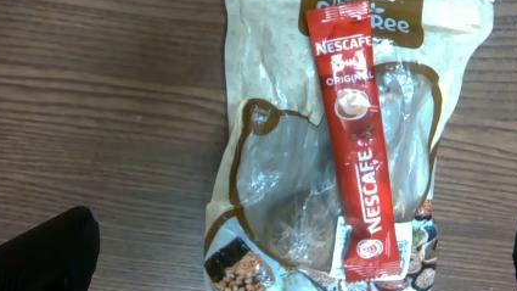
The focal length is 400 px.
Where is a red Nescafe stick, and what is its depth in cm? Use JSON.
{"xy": [340, 23], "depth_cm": 20.6}
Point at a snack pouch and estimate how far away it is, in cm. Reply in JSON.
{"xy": [277, 246], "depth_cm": 23.1}
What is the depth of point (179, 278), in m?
0.262
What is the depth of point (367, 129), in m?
0.211
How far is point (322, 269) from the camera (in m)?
0.232
